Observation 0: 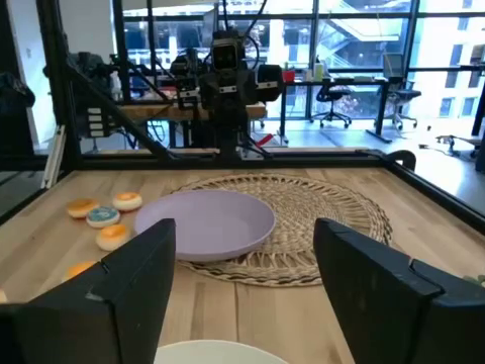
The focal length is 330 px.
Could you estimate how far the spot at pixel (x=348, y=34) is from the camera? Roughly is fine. 4.2 meters
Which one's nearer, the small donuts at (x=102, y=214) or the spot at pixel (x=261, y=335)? The spot at pixel (x=261, y=335)
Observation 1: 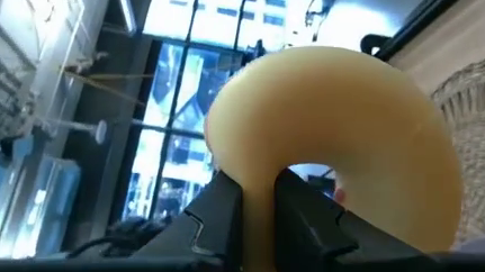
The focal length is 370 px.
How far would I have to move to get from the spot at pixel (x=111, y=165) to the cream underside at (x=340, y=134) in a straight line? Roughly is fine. 4.6 meters
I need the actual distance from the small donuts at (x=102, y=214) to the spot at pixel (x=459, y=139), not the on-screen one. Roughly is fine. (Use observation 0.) 4.2 meters
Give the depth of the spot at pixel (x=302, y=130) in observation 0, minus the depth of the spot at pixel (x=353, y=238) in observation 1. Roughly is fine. 4.4 meters
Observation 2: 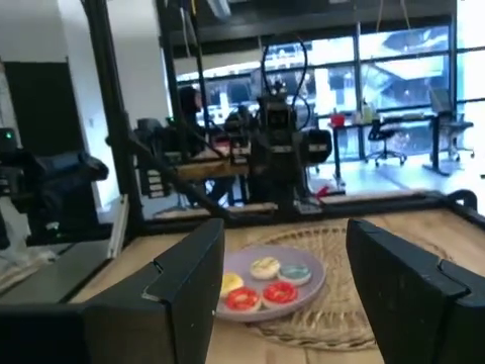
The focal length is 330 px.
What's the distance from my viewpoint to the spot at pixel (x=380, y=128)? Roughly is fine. 4.3 meters
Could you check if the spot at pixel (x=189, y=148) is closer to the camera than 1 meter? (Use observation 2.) No
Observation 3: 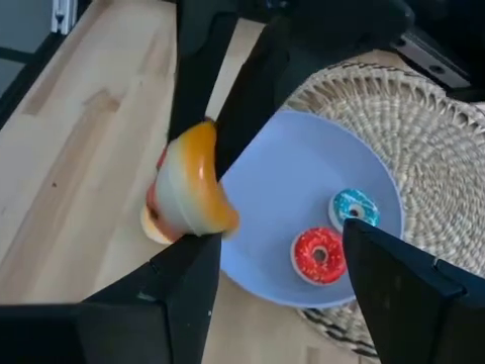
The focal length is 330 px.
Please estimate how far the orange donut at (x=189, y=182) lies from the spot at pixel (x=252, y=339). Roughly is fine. 0.2 meters
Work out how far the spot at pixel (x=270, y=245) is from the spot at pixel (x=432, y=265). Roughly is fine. 0.2 meters
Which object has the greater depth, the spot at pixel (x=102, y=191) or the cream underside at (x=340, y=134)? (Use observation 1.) The spot at pixel (x=102, y=191)
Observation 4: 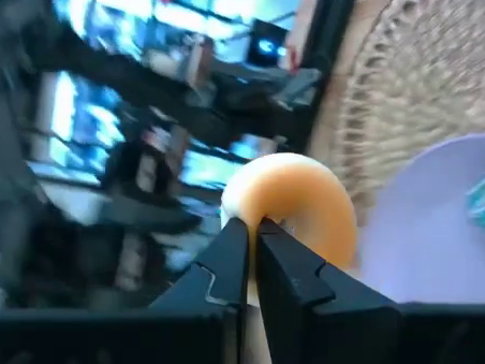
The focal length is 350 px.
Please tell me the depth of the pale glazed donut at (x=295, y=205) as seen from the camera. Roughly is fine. 0.1 meters
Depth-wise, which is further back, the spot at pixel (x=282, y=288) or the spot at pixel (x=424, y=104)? The spot at pixel (x=424, y=104)
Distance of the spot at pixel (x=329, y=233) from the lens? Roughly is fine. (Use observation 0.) 0.1 meters
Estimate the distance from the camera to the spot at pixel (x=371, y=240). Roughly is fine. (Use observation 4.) 0.3 meters
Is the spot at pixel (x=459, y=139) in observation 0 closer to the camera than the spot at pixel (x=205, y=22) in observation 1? Yes
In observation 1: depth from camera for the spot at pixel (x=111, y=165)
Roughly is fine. 4.4 meters
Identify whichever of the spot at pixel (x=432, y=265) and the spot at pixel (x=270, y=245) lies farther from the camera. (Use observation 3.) The spot at pixel (x=270, y=245)
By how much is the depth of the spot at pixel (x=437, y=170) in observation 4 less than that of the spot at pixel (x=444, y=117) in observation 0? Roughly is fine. 4.0 meters
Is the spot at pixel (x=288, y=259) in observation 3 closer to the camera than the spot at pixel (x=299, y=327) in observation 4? No
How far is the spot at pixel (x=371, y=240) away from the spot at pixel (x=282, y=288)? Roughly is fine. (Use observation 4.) 0.3 meters
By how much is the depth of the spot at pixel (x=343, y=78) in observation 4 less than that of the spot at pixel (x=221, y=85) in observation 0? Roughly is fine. 0.1 meters
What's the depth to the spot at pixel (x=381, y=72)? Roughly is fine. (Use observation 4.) 0.4 meters
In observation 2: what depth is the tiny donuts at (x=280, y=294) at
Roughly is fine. 0.4 meters
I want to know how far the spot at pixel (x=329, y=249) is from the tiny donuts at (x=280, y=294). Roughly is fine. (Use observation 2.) 0.2 meters
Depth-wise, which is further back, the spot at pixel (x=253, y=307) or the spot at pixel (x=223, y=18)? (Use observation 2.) The spot at pixel (x=223, y=18)
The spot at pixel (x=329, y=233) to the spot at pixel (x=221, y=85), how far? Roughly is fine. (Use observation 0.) 0.5 meters
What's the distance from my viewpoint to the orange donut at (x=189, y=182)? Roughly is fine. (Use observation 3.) 0.1 meters
